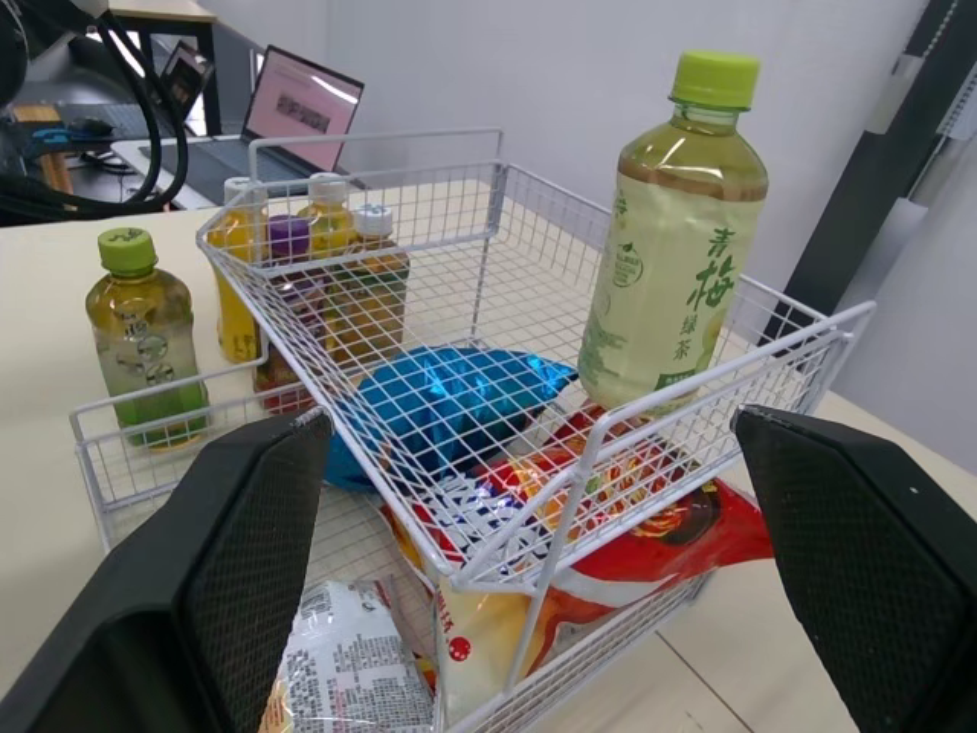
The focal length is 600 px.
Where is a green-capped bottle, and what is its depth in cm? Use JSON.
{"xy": [690, 194], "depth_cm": 23.0}
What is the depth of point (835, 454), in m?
0.076
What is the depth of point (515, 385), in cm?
39.6
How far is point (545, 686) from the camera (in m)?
0.300
